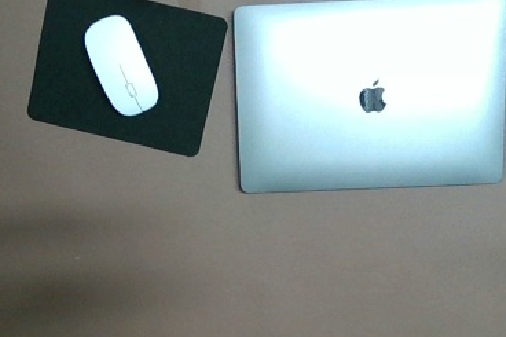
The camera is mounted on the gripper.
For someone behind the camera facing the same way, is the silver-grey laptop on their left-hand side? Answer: No.
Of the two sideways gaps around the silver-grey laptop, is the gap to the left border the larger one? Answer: Yes.
